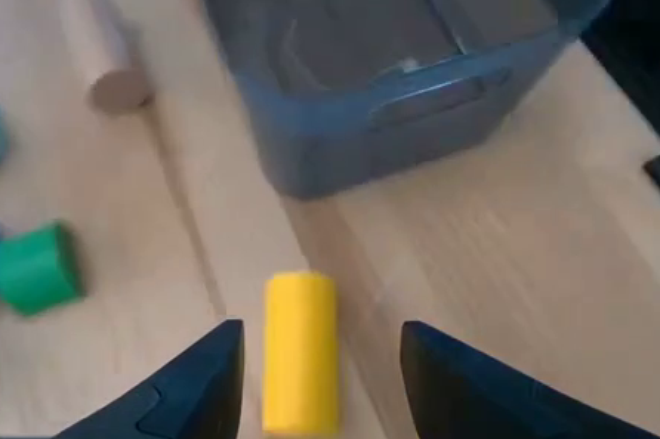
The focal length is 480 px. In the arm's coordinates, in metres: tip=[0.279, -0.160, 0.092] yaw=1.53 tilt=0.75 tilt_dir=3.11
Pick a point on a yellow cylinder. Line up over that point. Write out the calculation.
Yellow cylinder: at (298, 352)
Where the gripper would land: (308, 395)
Error right in the image ≈ -0.004 m
Error up in the image ≈ 0.017 m
Image right, in the arm's axes = (cos(yaw), sin(yaw)) = (cos(1.53), sin(1.53)) = (0.041, 0.999)
Image up, in the arm's axes = (-sin(yaw), cos(yaw)) = (-0.999, 0.041)
Move = error right × image right + error up × image up = -0.004 × (0.041, 0.999) + 0.017 × (-0.999, 0.041) = (-0.017, -0.003) m
New position = tip + move = (0.279, -0.160) + (-0.017, -0.003) = (0.262, -0.163) m
Distance to move = √((-0.017)² + (-0.003)²) = 0.017 m
Lined up before the move (within 0.02 m)? 0.017 < 0.02, so yes
